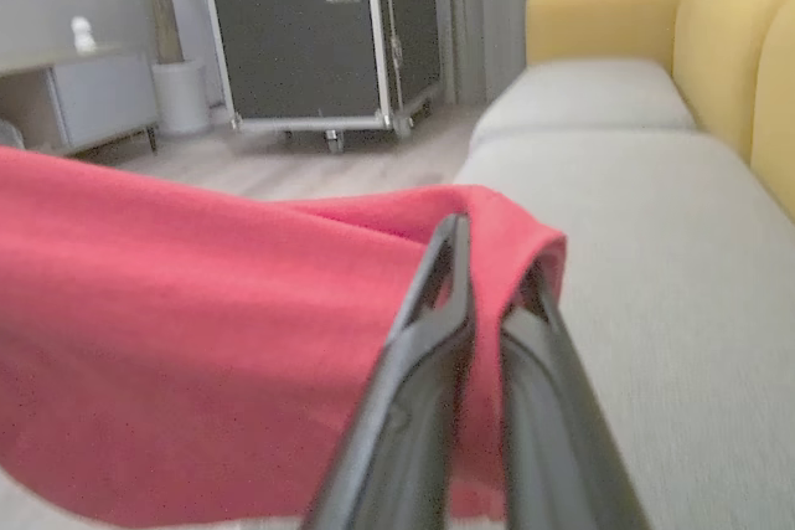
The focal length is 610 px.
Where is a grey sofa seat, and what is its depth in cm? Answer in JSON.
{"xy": [624, 94], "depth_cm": 170.4}
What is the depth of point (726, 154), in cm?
114.2
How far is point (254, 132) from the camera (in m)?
3.10
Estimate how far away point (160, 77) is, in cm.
291.5
